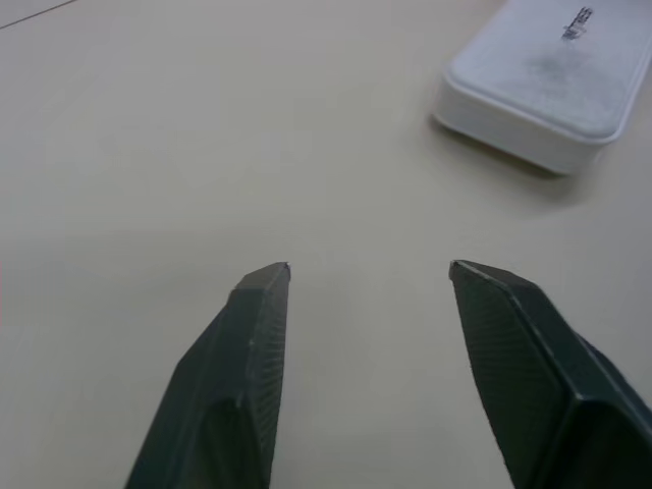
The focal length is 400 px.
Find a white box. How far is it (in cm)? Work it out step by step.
Position in the image: (544, 86)
Edges: (476, 36), (634, 98)
Size in the image = √((634 - 476)² + (98 - 36)²) = 170 px
Real size ≈ 7.4 cm
Distance = focal length × real size / size in the image = 400 × 7.4 / 170 = 17.4 cm
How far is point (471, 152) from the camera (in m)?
0.194
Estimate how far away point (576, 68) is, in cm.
17.8
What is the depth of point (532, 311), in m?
0.067
